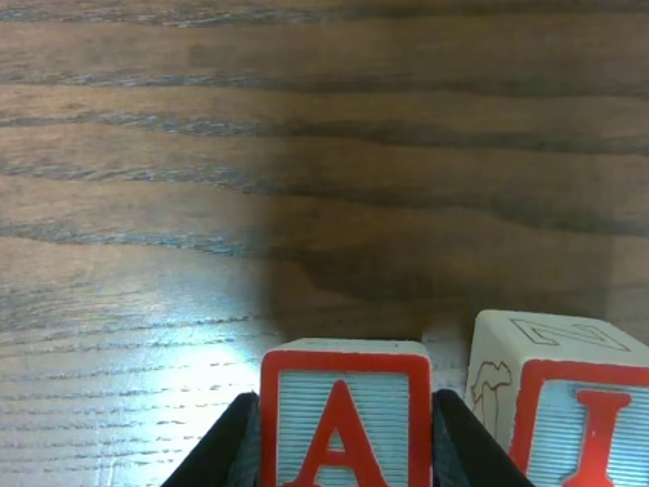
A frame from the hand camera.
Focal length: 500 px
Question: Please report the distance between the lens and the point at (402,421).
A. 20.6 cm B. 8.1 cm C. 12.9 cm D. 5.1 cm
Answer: B

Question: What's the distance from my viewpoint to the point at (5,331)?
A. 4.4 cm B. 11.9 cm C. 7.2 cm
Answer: B

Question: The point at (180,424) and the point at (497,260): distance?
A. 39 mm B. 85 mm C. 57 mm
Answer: B

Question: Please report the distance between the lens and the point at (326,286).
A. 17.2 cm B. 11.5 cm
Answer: B

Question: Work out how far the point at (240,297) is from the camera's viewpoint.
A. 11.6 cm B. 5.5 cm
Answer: A

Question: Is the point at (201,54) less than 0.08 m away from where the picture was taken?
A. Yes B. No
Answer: B

